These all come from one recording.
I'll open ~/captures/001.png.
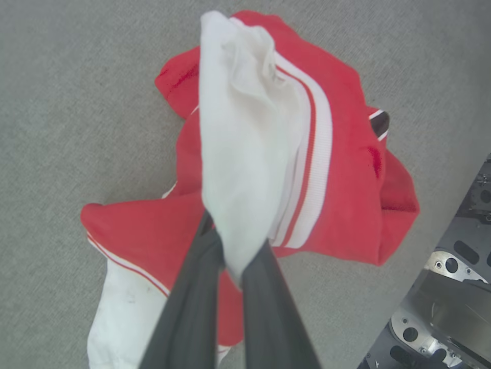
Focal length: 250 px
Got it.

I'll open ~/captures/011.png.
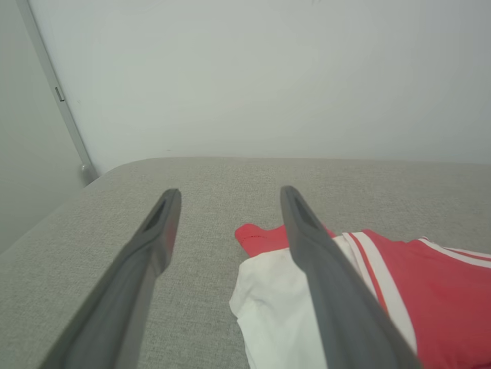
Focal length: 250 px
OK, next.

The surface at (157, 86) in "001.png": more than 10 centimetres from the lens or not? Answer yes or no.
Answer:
yes
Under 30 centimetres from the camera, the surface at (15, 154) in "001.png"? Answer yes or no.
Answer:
yes
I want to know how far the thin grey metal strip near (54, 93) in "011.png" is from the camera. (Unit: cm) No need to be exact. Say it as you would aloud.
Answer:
sixty-one centimetres
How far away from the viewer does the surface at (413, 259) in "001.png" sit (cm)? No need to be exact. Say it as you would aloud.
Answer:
twenty-four centimetres
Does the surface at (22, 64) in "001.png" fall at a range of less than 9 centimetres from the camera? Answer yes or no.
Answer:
no
